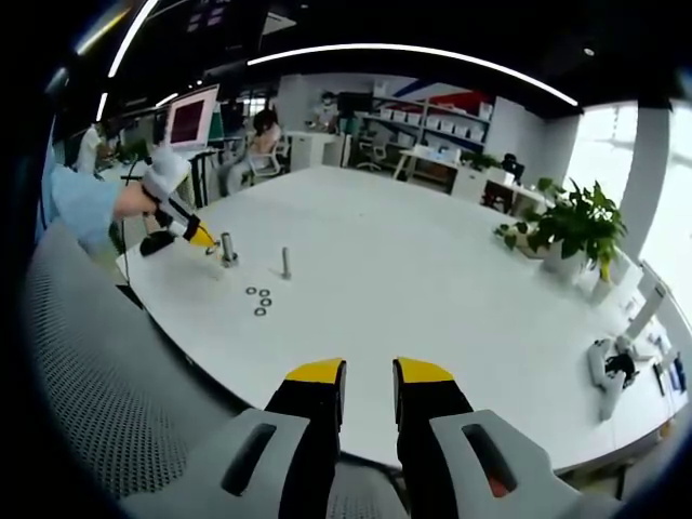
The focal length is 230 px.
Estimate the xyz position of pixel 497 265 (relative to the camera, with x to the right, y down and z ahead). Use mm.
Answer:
(378, 19, 562)

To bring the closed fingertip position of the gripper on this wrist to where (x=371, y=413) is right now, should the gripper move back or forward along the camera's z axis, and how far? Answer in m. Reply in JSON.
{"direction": "forward", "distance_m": 0.096}

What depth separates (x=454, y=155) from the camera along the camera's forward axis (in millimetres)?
2823

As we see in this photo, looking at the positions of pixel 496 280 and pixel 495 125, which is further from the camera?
pixel 495 125

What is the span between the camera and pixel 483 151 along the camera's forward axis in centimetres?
406.0

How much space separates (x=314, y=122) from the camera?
471.8 centimetres

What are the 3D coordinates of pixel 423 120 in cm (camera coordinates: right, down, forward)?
(135.8, -309.7, 432.8)

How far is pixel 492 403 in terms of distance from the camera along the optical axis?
0.767 feet

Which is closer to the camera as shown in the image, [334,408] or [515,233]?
[334,408]

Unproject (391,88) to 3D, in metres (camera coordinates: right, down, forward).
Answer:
(0.690, -4.024, 4.266)

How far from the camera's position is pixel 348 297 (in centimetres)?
38.7

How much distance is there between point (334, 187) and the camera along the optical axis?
898 mm

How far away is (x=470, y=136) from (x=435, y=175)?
1.239m

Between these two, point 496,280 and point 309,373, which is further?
point 496,280

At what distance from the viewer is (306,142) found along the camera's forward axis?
3.316 m

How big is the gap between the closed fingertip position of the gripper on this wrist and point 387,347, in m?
0.199

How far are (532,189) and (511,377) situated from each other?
3772mm

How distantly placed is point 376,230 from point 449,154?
2.987m

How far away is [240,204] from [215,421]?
649 mm

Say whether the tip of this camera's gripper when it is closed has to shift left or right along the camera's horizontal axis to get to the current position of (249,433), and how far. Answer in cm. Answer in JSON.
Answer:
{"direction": "left", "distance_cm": 4.5}

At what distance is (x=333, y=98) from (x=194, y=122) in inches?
197.06

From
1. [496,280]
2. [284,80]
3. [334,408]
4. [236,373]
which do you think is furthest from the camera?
[284,80]

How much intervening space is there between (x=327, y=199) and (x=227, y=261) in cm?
45.1

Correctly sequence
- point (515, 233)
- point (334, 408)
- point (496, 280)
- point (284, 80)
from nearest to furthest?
point (334, 408)
point (496, 280)
point (515, 233)
point (284, 80)

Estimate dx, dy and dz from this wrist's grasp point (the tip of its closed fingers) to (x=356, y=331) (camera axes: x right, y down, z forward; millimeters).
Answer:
(-21, 53, 201)

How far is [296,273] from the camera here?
0.421m

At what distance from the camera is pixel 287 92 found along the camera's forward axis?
15.477 ft
